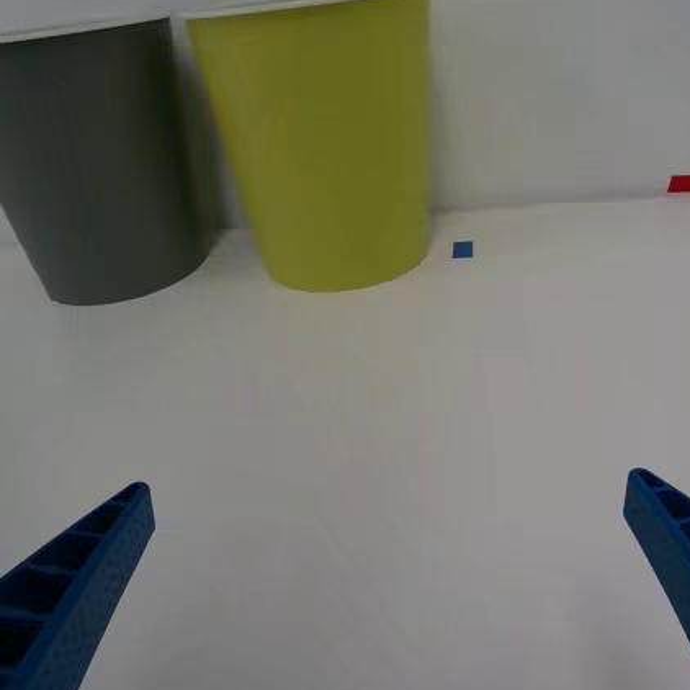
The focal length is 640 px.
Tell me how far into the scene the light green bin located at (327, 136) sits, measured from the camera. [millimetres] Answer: Approximately 481 millimetres.
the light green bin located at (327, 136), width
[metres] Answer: Approximately 0.176 metres.
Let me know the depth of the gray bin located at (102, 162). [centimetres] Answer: Approximately 51.8 centimetres.
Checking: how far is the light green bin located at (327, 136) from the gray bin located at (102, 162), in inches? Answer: Approximately 7.5 inches.
